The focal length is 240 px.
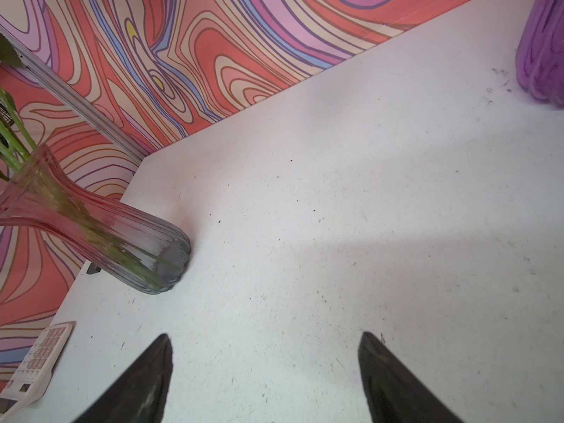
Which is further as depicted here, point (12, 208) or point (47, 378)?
point (47, 378)

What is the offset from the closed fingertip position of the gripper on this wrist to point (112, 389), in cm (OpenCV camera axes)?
(-3.8, -0.3, -3.1)

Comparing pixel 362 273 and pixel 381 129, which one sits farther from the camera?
pixel 381 129

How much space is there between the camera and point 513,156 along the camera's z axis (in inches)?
8.56

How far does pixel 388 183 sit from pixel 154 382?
253mm

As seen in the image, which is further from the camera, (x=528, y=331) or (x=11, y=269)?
(x=11, y=269)

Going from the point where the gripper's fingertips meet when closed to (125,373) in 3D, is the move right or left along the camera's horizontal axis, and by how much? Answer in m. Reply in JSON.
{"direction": "left", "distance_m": 0.039}

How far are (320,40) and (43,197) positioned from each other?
0.47 meters

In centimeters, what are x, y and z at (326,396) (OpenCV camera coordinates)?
(3.4, 13.6, 19.1)

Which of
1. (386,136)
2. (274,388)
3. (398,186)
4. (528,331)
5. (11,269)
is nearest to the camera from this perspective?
(528,331)

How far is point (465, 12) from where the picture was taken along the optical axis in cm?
33.7

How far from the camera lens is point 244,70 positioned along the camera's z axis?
19.84 inches

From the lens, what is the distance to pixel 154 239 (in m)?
0.32

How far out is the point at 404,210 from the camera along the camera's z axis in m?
0.24

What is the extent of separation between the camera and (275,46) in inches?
18.02

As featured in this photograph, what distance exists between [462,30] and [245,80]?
37.3 centimetres

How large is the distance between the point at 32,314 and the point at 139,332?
428 millimetres

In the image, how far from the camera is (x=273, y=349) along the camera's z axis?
0.23 meters

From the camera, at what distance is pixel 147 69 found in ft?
1.76

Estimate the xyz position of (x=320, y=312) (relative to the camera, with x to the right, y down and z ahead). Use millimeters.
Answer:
(35, 88, 225)

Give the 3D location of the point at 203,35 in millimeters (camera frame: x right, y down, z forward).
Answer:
(-158, -332, 461)

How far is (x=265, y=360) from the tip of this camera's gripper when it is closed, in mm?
156

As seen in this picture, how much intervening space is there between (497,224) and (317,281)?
0.486 ft

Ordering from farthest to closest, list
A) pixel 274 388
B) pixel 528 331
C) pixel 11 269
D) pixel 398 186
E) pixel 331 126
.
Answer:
1. pixel 11 269
2. pixel 331 126
3. pixel 398 186
4. pixel 274 388
5. pixel 528 331

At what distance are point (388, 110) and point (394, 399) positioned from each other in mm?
313

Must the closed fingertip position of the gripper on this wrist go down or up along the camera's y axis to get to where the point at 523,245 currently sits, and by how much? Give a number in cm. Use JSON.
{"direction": "up", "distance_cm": 2.8}

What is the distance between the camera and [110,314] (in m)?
0.39
